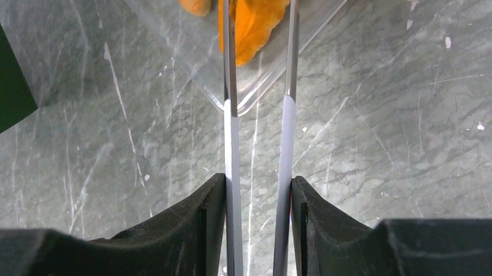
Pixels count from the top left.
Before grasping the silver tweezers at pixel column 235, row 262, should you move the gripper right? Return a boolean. False
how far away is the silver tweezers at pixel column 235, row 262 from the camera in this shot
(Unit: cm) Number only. 13.0
